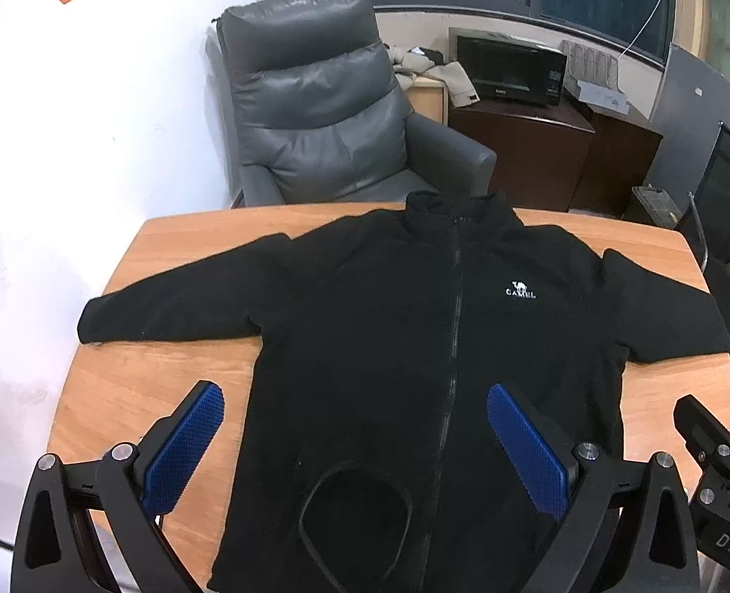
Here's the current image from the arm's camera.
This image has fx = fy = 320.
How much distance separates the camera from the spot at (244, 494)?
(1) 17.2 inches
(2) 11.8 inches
2
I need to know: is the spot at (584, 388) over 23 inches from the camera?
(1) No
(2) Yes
1
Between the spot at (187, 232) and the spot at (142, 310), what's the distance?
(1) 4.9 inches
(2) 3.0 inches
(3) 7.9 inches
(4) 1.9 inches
3
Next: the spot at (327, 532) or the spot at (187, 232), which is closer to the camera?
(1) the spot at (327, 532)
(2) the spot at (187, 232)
1
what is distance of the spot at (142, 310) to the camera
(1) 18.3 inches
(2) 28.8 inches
1
